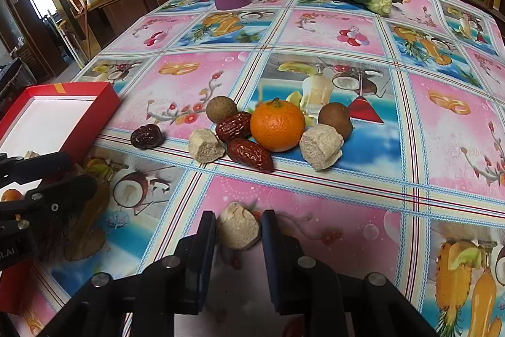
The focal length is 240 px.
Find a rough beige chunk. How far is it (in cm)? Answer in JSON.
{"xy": [239, 229], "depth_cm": 11.6}
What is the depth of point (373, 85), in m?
0.174
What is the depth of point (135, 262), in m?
0.127
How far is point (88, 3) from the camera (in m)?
1.235
